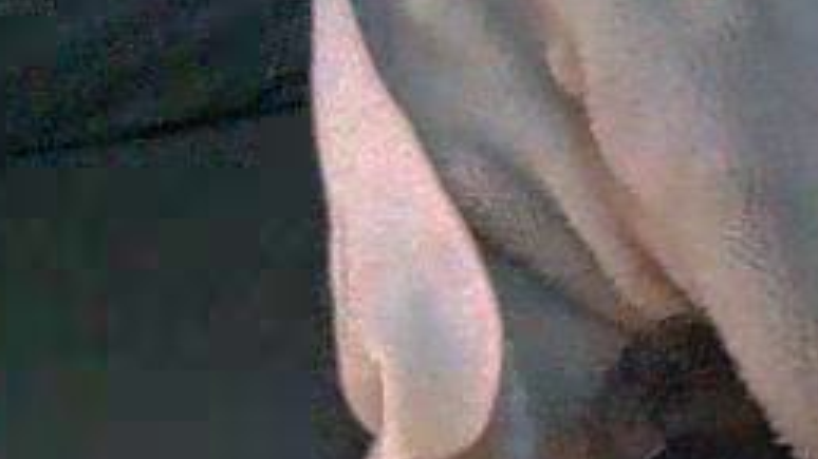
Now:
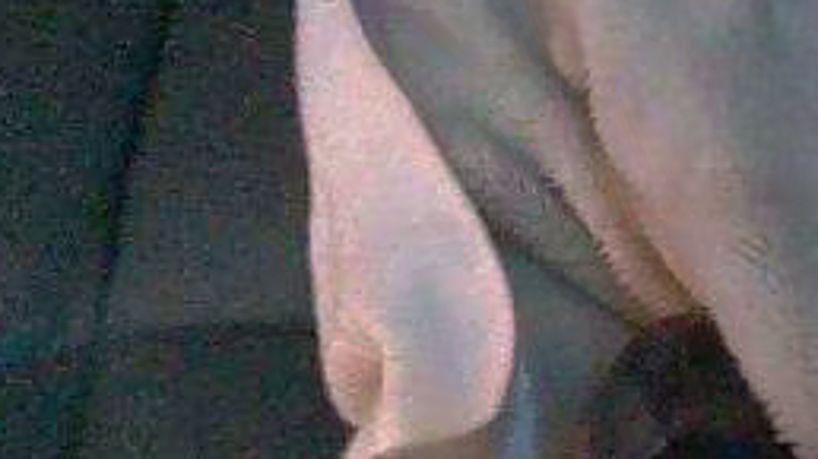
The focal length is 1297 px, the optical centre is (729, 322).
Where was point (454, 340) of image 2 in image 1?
moved
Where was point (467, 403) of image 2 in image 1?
moved
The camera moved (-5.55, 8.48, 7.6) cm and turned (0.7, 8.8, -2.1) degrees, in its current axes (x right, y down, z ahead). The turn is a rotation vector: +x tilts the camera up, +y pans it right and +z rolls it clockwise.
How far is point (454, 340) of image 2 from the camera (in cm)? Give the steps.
Same point in image 1: it moved, so can't triangulate
Depth by eye ≈ 10.1 cm
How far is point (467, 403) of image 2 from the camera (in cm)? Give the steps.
Same point in image 1: it moved, so can't triangulate
Depth by eye ≈ 9.7 cm
